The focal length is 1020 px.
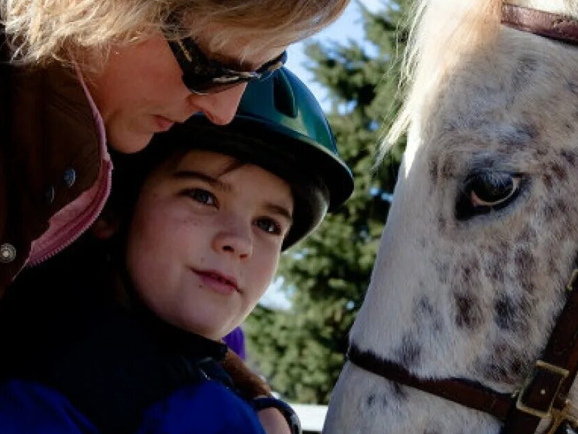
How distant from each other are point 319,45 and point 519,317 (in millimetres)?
8682

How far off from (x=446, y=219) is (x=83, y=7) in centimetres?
75

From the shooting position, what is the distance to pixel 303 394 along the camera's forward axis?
9.96 metres

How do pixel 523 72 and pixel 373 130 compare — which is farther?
pixel 373 130

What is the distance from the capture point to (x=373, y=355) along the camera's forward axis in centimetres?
192

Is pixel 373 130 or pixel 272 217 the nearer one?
pixel 272 217

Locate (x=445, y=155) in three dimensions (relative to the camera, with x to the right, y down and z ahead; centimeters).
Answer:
(29, -11, 189)

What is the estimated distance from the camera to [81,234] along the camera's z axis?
2.15 metres

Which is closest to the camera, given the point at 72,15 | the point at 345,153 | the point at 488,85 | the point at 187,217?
the point at 72,15

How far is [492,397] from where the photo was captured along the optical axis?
1.84 metres

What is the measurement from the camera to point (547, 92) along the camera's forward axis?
1.86m

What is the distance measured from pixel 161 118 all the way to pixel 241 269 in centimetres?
49

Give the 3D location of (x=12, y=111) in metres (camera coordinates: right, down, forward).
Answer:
(-0.45, -0.17, 1.65)

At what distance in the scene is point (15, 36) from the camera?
5.35 ft

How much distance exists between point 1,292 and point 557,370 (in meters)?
0.96

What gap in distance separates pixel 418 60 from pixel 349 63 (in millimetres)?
8182

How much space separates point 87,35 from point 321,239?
8050mm

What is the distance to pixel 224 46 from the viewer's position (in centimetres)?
179

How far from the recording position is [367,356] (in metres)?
1.93

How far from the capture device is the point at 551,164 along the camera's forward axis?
6.01 ft

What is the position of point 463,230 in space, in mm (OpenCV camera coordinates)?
(316, 23, 1866)

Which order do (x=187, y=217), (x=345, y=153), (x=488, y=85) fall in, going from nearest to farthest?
(x=488, y=85) < (x=187, y=217) < (x=345, y=153)

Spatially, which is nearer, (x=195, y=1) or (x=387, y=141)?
(x=195, y=1)
